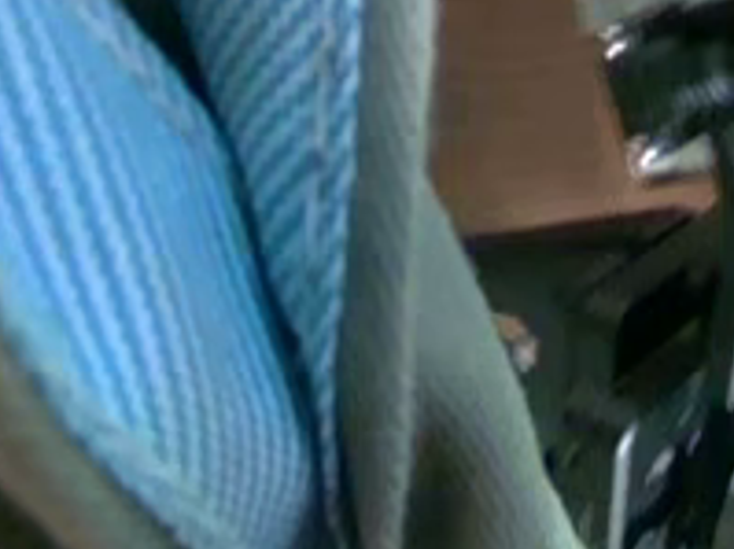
- camera proximity the point at (717, 27) vs the point at (212, 303): point at (212, 303)
- nearer to lens (the point at (698, 440) / the point at (562, 112)): point at (698, 440)
- measured depth of the point at (156, 532) (millimeters): 77
- farther target (the point at (285, 241), the point at (706, 259)): point at (706, 259)
